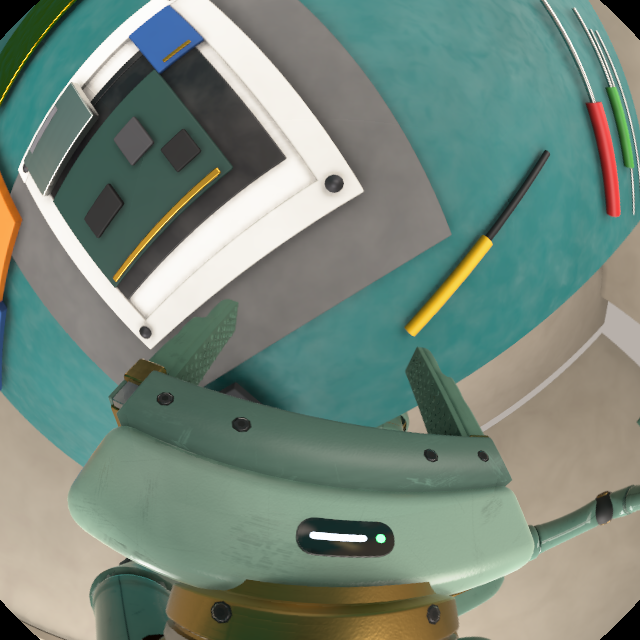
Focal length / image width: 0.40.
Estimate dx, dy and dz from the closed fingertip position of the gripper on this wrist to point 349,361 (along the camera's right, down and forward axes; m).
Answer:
(0.034, 0.042, 0.176)

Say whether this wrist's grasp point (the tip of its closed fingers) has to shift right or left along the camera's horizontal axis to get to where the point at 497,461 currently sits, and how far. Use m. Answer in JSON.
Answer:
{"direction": "right", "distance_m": 0.052}

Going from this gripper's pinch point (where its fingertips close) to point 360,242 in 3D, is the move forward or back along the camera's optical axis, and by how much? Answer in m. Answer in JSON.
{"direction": "forward", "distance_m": 0.089}

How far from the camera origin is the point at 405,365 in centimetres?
34.3

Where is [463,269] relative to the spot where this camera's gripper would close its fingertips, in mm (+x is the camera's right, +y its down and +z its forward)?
(161, -69, 106)

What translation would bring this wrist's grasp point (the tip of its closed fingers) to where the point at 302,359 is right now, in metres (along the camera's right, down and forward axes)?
(-0.026, 0.038, 0.167)

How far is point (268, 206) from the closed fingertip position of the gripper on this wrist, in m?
0.13

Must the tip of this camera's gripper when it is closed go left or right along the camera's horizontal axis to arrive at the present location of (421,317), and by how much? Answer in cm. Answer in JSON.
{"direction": "right", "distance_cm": 11.6}

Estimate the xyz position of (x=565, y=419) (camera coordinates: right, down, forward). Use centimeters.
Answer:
(224.9, 91.1, 144.4)

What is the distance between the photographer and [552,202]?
0.23 m

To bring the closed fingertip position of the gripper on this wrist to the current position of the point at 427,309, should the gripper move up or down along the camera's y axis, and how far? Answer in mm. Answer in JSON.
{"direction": "up", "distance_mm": 24}

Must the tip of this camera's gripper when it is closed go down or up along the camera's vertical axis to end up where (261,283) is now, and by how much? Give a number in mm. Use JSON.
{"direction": "up", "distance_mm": 48}

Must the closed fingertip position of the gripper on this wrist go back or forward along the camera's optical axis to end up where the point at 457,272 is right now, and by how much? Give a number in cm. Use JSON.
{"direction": "forward", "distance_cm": 11.1}

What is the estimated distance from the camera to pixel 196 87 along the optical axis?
5.31 inches

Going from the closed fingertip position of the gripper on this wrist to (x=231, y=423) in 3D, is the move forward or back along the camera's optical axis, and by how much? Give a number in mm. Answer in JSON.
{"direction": "back", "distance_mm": 98}

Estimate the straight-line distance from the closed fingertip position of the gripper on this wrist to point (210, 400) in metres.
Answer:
0.10

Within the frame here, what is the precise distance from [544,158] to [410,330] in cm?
30.1

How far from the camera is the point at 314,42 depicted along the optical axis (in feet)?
0.44
